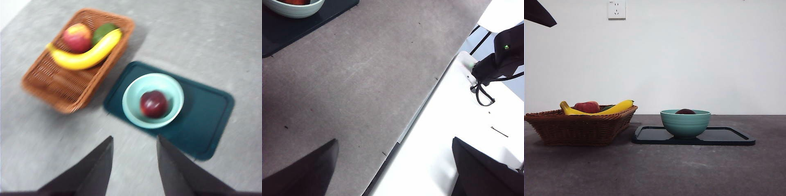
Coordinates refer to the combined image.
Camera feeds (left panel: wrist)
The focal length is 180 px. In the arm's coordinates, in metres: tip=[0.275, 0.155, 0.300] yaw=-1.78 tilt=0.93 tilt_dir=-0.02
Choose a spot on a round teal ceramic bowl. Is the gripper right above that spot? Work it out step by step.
Round teal ceramic bowl: at (172, 87)
Going straight down, the gripper lands at: (168, 184)
Gap right in the image ≈ 0.028 m
Gap up in the image ≈ 0.178 m
Image right, in the arm's axes = (cos(yaw), sin(yaw)) = (cos(-1.78), sin(-1.78)) = (-0.208, -0.978)
Image up, in the arm's axes = (-sin(yaw), cos(yaw)) = (0.978, -0.208)
Move = gap right × image right + gap up × image up = 0.028 × (-0.208, -0.978) + 0.178 × (0.978, -0.208) = (0.168, -0.064) m
New position = tip + move = (0.275, 0.155) + (0.168, -0.064) = (0.443, 0.091) m
Length of the move = √(0.168² + (-0.064)²) = 0.180 m
Lined up (within 0.02 m)? 0.180 ≥ 0.02, so no
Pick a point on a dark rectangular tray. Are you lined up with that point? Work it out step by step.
Dark rectangular tray: at (204, 127)
Going straight down, the gripper lands at: (168, 184)
Gap right in the image ≈ 0.083 m
Gap up in the image ≈ 0.105 m
Image right, in the arm's axes = (cos(yaw), sin(yaw)) = (cos(-1.78), sin(-1.78)) = (-0.208, -0.978)
Image up, in the arm's axes = (-sin(yaw), cos(yaw)) = (0.978, -0.208)
Move = gap right × image right + gap up × image up = 0.083 × (-0.208, -0.978) + 0.105 × (0.978, -0.208) = (0.085, -0.103) m
New position = tip + move = (0.275, 0.155) + (0.085, -0.103) = (0.360, 0.052) m
Length of the move = √(0.085² + (-0.103)²) = 0.134 m
Lined up (within 0.02 m)? 0.134 ≥ 0.02, so no
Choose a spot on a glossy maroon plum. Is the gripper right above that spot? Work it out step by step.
Glossy maroon plum: at (154, 104)
Going straight down, the gripper lands at: (168, 184)
Gap right in the image ≈ -0.009 m
Gap up in the image ≈ 0.136 m
Image right, in the arm's axes = (cos(yaw), sin(yaw)) = (cos(-1.78), sin(-1.78)) = (-0.208, -0.978)
Image up, in the arm's axes = (-sin(yaw), cos(yaw)) = (0.978, -0.208)
Move = gap right × image right + gap up × image up = -0.009 × (-0.208, -0.978) + 0.136 × (0.978, -0.208) = (0.135, -0.019) m
New position = tip + move = (0.275, 0.155) + (0.135, -0.019) = (0.410, 0.136) m
Length of the move = √(0.135² + (-0.019)²) = 0.136 m
Lined up (within 0.02 m)? 0.136 ≥ 0.02, so no
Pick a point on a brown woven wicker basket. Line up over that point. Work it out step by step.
Brown woven wicker basket: at (57, 87)
Going straight down, the gripper lands at: (168, 184)
Gap right in the image ≈ -0.267 m
Gap up in the image ≈ 0.234 m
Image right, in the arm's axes = (cos(yaw), sin(yaw)) = (cos(-1.78), sin(-1.78)) = (-0.208, -0.978)
Image up, in the arm's axes = (-sin(yaw), cos(yaw)) = (0.978, -0.208)
Move = gap right × image right + gap up × image up = -0.267 × (-0.208, -0.978) + 0.234 × (0.978, -0.208) = (0.284, 0.212) m
New position = tip + move = (0.275, 0.155) + (0.284, 0.212) = (0.559, 0.367) m
Length of the move = √(0.284² + 0.212²) = 0.354 m
Lined up before the move (within 0.02 m)? 0.354 ≥ 0.02, so no
